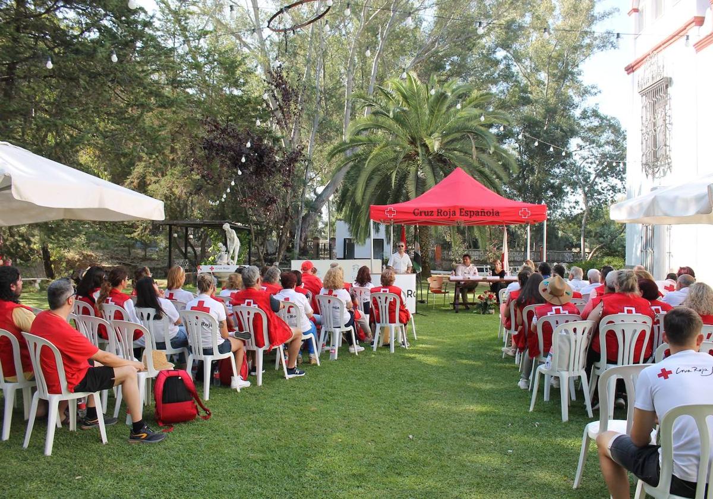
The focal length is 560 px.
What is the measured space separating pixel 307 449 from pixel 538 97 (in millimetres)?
31071

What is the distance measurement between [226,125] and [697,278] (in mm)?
14169

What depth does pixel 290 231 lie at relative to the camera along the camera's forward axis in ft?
76.6

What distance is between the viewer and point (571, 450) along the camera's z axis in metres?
4.11

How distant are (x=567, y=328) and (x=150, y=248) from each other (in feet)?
88.9

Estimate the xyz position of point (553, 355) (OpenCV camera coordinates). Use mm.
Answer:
(1704, 918, 4887)

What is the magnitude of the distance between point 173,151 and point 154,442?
18.1 m

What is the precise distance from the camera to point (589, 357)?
516 cm

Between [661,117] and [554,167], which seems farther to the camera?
[554,167]

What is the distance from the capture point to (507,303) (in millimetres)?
7773

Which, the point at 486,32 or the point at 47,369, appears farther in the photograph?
the point at 486,32

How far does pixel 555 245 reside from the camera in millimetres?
33844

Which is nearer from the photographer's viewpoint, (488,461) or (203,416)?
(488,461)

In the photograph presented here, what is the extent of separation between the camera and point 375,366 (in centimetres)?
696

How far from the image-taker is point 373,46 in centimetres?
2636

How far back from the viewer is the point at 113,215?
6.33m

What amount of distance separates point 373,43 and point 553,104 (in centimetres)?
1069

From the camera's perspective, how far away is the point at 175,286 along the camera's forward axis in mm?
6031

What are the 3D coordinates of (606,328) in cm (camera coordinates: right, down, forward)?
(214, 67, 483)

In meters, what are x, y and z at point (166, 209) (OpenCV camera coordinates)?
(-7.69, -1.60, 22.81)

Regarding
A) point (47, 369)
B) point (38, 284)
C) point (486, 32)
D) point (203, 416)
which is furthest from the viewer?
point (486, 32)

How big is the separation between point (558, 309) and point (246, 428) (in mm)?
3060

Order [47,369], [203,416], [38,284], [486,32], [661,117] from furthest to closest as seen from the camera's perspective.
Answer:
[486,32] > [38,284] > [661,117] > [203,416] > [47,369]
